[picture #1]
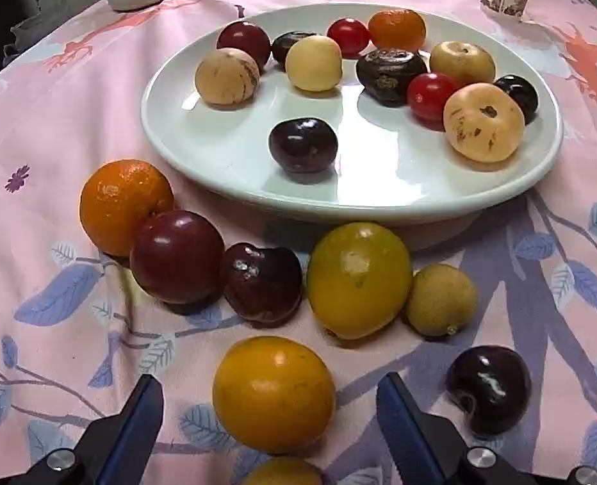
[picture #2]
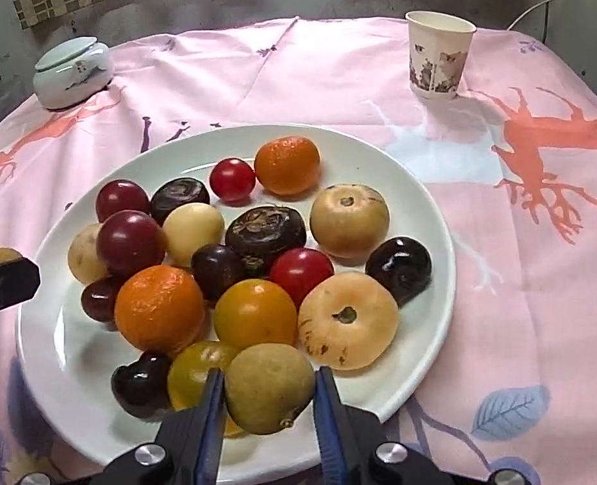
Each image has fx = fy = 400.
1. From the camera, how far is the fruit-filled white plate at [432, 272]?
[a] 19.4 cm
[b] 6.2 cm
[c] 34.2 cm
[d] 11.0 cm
a
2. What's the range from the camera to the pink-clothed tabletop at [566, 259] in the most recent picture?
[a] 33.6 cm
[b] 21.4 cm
b
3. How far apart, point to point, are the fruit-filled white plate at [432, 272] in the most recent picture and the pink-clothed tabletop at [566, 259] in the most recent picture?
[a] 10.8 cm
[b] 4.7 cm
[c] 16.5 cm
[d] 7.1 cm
a
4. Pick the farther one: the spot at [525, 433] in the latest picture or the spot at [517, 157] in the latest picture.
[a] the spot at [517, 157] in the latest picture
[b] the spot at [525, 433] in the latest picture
a
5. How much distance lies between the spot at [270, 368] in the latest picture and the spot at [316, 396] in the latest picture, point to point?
1.8 cm.
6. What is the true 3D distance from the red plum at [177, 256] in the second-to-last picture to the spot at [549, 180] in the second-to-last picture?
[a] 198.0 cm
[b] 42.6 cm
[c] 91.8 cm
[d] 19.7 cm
d
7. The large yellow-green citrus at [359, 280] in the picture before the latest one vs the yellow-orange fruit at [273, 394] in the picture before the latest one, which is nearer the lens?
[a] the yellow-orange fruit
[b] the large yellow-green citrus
a
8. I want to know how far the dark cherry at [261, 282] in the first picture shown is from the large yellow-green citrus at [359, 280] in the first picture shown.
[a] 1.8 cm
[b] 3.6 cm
b
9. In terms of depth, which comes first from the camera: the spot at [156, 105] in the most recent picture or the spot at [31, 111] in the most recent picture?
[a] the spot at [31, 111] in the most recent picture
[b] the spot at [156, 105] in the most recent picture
b
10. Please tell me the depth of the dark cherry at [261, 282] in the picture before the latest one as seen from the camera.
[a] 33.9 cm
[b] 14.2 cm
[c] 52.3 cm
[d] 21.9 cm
b
